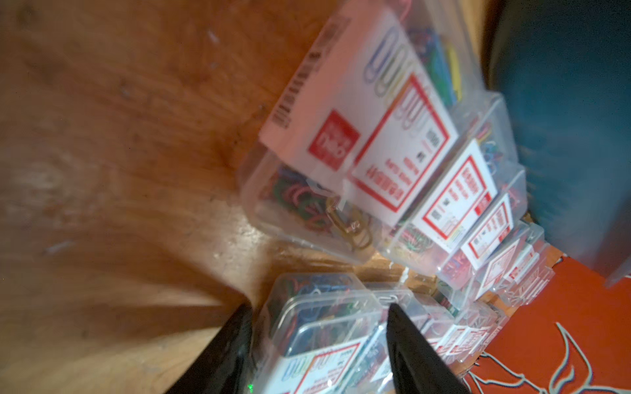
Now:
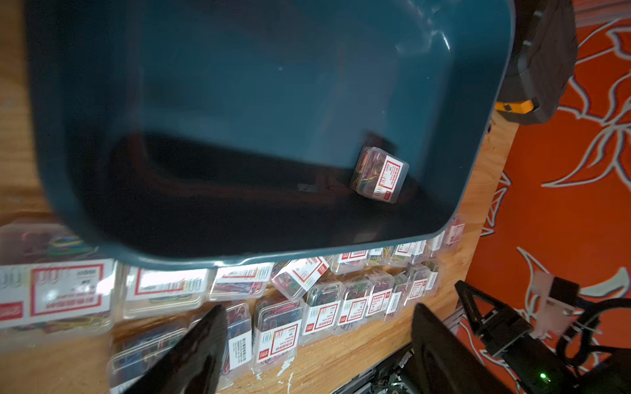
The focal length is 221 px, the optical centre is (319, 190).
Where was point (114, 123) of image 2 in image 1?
out of view
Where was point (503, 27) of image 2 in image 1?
out of view
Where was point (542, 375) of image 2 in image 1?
out of view
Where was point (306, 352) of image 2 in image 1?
hidden
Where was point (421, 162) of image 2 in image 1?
hidden
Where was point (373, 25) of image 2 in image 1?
out of view
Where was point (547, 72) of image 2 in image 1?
out of view
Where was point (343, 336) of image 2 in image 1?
hidden
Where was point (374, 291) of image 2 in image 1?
[485, 326]
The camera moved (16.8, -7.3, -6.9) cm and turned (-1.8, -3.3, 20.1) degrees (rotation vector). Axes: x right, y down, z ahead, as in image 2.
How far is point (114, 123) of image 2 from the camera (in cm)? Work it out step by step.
Same point in image 1: out of view, so can't triangulate
Estimated depth ≈ 13.0 cm
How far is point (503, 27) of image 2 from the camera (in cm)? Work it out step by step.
Same point in image 1: out of view, so can't triangulate
Estimated depth ≈ 23.8 cm
